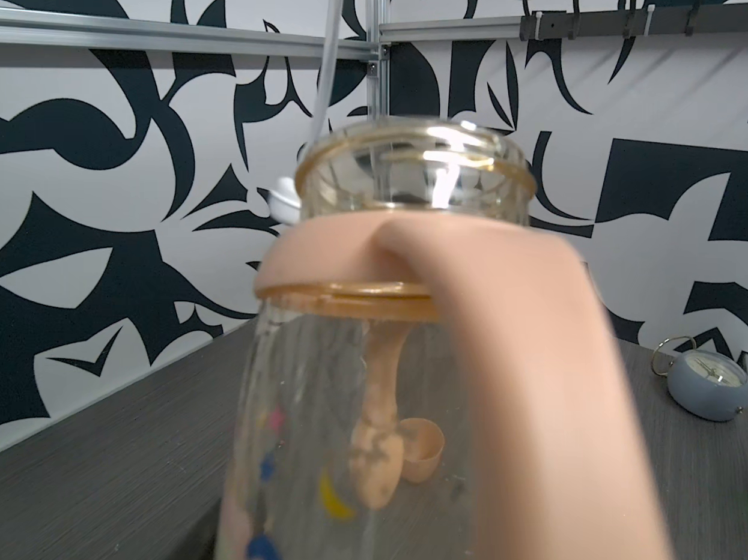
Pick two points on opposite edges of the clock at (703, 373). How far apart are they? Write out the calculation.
Real span ≈ 8.6 cm
Endpoints: (685, 408), (715, 352)
Span in the image = √((715 - 685)² + (408 - 352)²) = 64 px
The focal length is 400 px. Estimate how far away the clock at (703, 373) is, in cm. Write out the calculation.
Depth = focal length × real span / span in the image = 400 × 8.6 / 64 = 53.8 cm
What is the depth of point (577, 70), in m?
0.660
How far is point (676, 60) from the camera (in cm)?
58.1
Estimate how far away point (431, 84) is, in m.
0.819
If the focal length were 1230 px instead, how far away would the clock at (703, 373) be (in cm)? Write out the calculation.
Depth = focal length × real span / span in the image = 1230 × 8.6 / 64 = 165.3 cm
